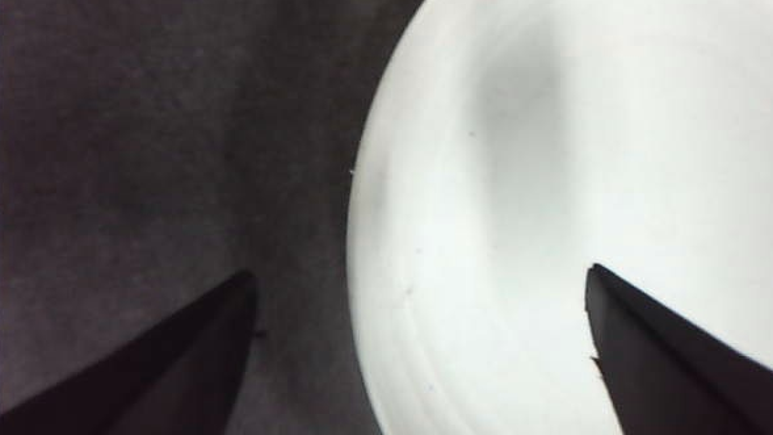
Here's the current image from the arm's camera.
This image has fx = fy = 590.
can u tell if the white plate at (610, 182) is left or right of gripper right
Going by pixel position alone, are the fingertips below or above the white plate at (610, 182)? below
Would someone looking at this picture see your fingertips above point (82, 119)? no
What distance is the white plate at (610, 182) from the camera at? 18.1 centimetres
